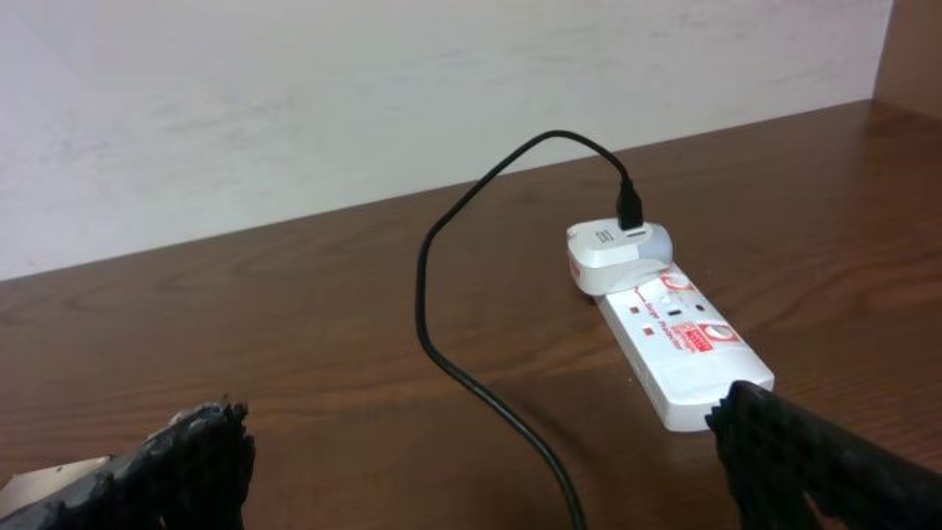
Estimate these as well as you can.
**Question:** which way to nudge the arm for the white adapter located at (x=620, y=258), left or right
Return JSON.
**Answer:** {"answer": "right"}

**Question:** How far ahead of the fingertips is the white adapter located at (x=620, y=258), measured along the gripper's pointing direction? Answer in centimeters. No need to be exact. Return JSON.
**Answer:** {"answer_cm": 23}

